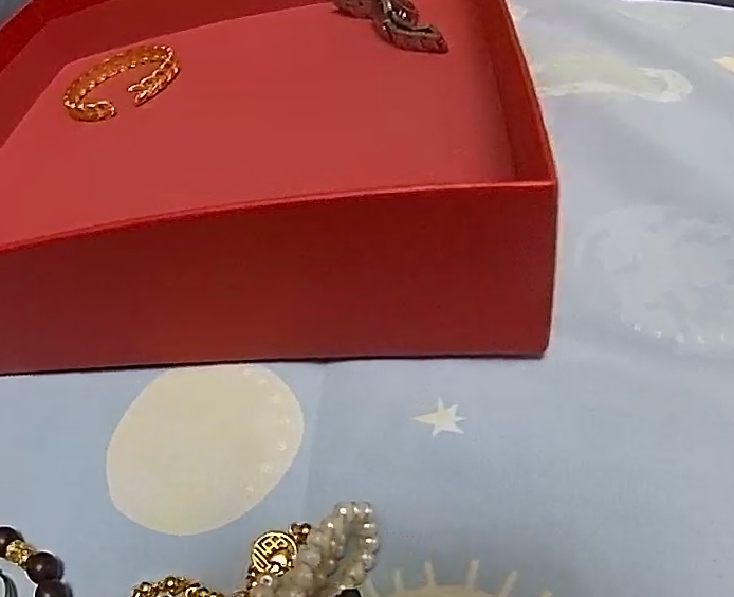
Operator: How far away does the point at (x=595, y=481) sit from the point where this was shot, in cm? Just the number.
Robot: 13.0
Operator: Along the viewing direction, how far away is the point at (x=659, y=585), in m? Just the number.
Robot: 0.113
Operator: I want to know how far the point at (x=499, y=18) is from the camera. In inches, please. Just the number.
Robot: 7.5
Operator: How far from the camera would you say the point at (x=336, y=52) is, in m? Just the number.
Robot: 0.276
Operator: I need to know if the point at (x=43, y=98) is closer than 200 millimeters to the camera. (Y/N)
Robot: N
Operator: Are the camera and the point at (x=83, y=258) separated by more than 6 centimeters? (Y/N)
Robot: Y
